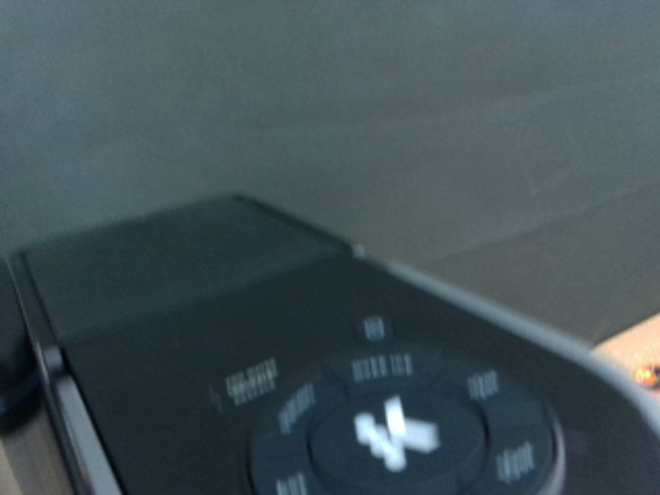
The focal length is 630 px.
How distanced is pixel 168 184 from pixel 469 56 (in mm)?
252

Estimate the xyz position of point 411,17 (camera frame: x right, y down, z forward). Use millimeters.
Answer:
(52, -169, 467)

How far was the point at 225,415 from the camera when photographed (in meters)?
0.157

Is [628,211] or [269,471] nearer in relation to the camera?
[269,471]

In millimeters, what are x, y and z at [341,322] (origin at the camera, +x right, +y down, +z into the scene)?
(0, 23, 193)

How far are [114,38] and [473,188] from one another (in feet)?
0.998

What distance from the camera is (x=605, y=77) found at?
575 mm

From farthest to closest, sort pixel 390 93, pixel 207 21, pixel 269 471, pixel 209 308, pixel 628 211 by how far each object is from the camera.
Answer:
1. pixel 628 211
2. pixel 390 93
3. pixel 207 21
4. pixel 209 308
5. pixel 269 471

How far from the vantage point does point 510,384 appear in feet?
0.499

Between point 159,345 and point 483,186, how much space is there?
1.325 ft

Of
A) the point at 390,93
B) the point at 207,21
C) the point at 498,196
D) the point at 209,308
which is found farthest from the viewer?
the point at 498,196

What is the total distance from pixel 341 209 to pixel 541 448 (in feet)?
1.197

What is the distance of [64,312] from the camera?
0.227m

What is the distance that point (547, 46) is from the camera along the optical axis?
0.533 meters

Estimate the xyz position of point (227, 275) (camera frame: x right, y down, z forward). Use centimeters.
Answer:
(-4.3, 1.1, 24.1)

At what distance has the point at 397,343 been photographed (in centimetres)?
17.6

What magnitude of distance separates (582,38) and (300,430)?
0.509 m

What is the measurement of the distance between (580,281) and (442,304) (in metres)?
0.509

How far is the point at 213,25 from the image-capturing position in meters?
0.418

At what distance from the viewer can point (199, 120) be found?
1.413ft

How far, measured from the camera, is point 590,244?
64.3cm

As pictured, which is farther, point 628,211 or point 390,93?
point 628,211

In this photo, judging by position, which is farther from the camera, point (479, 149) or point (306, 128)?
point (479, 149)
